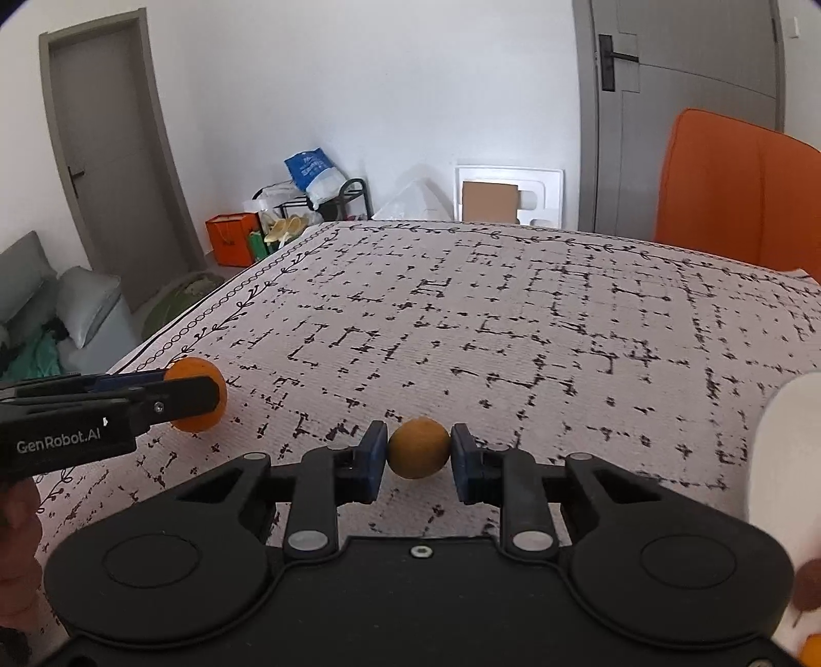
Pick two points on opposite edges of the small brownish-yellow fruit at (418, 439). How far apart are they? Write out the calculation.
True size: about 2.1 cm
Opposite edges: (418, 417), (418, 478)
Size in pixels = 478 - 417 = 61 px
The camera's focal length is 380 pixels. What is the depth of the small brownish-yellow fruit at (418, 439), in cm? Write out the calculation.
Depth = focal length * true size / size in pixels = 380 * 2.1 / 61 = 13.1 cm
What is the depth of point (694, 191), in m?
0.427
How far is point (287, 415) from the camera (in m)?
0.208
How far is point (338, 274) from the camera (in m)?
0.354
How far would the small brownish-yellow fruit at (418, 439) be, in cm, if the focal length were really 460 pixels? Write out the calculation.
Depth = focal length * true size / size in pixels = 460 * 2.1 / 61 = 15.8 cm
